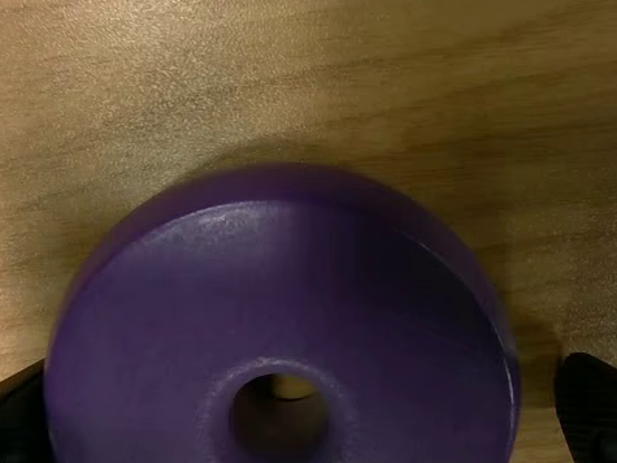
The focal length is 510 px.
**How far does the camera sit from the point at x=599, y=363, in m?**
0.08 m

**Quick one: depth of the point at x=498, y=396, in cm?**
8 cm

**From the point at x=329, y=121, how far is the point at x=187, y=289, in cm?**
4 cm

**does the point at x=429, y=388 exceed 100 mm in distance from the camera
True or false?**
False

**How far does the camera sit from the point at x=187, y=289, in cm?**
7 cm

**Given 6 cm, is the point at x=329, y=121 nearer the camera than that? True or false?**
False

